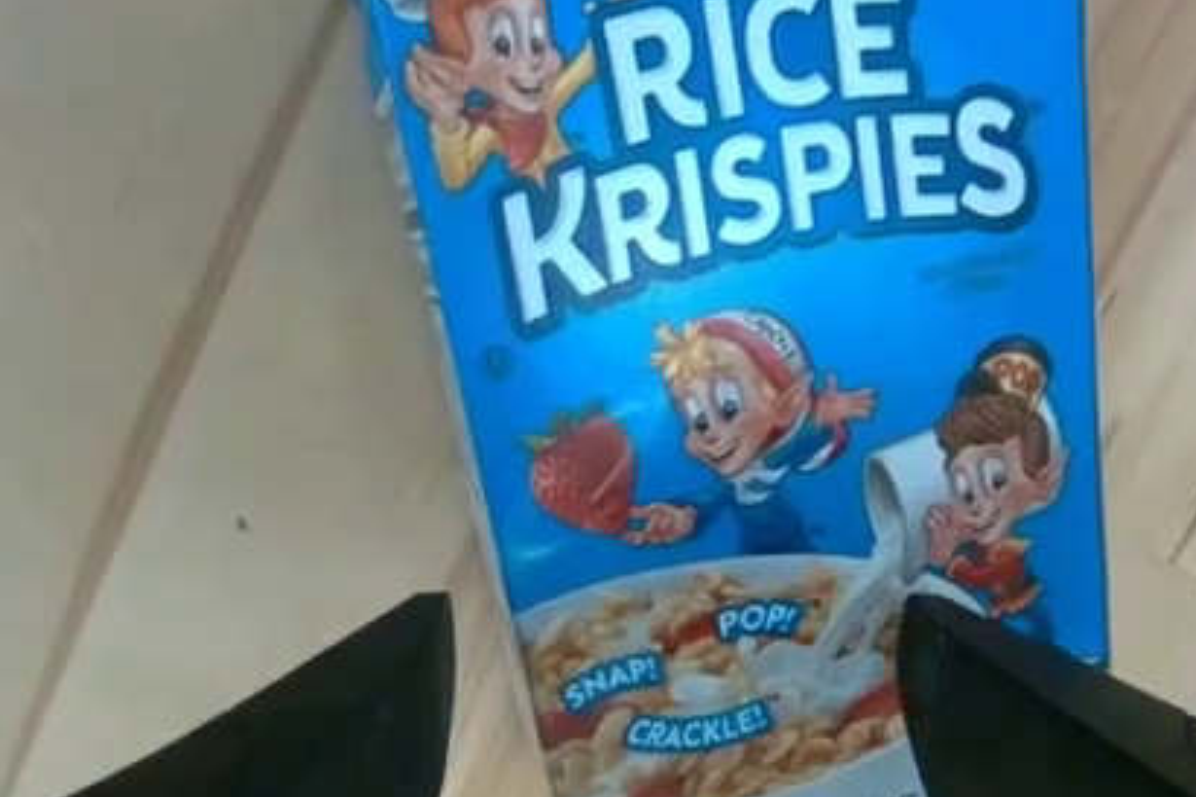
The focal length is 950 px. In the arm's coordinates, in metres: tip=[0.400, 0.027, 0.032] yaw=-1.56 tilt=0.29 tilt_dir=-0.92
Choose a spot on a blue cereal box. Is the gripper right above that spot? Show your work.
Blue cereal box: pixel (771, 383)
Where the gripper would land: (682, 635)
Error right in the image ≈ 0.007 m
Error up in the image ≈ 0.029 m
Image right, in the arm's axes = (cos(yaw), sin(yaw)) = (cos(-1.56), sin(-1.56)) = (0.011, -1.000)
Image up, in the arm's axes = (-sin(yaw), cos(yaw)) = (1.000, 0.011)
Move = error right × image right + error up × image up = 0.007 × (0.011, -1.000) + 0.029 × (1.000, 0.011) = (0.029, -0.007) m
Goal = tip + move = (0.400, 0.027) + (0.029, -0.007) = (0.429, 0.020) m
Length of the move = √(0.029² + (-0.007)²) = 0.030 m
Lined up (within 0.02 m)? 0.030 ≥ 0.02, so no
